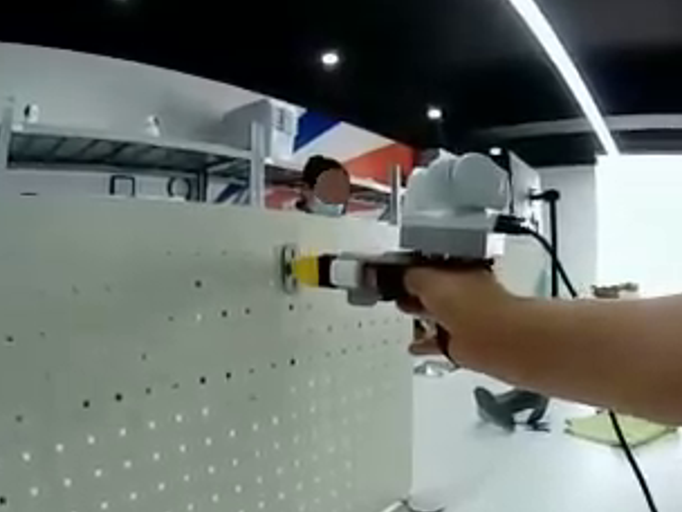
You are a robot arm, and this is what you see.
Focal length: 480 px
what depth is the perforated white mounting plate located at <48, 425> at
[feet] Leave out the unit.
0.8
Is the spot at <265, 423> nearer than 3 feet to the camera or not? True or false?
True.
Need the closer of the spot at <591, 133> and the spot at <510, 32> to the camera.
spot at <510, 32>
